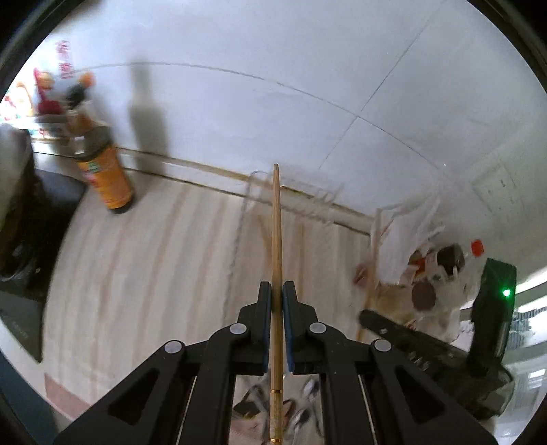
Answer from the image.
Operator: Where in the image can you see an orange sauce bottle?
Robot: (103, 175)
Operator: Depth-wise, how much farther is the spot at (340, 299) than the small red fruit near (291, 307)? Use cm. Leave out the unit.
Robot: Not in frame
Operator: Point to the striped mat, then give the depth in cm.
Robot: No striped mat visible
